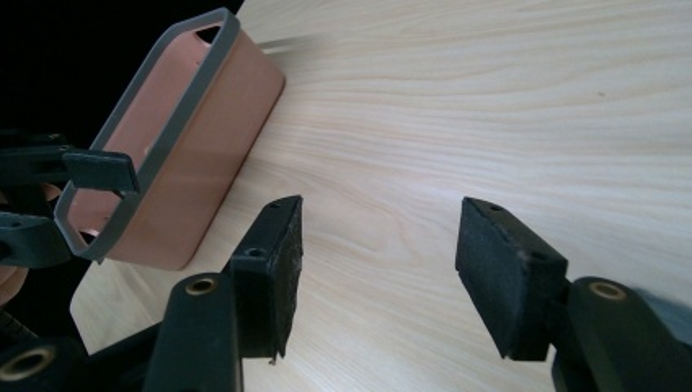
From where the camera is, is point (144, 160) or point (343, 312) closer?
point (343, 312)

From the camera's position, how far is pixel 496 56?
0.790 feet

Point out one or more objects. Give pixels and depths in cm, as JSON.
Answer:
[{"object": "grey-rimmed pink basket", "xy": [203, 164], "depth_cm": 34.1}]

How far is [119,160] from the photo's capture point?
0.668 feet

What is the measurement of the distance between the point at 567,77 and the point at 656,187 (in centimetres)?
8.0

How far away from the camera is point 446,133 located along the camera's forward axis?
239mm

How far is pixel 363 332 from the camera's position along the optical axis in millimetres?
215

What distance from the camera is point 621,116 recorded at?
179mm

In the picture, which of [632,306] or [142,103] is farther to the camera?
[142,103]

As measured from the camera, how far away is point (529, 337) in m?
0.071

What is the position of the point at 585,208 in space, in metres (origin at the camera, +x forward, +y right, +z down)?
(0.172, 0.117, 0.006)

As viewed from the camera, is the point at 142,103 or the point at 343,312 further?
the point at 142,103

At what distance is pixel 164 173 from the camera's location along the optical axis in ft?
1.031

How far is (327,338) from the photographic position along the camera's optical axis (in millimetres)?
228

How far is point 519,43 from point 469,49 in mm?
36

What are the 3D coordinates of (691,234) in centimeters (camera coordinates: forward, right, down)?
(14.5, 14.2, 1.6)

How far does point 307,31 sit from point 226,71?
0.431 ft

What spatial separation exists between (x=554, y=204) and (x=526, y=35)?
0.124 metres
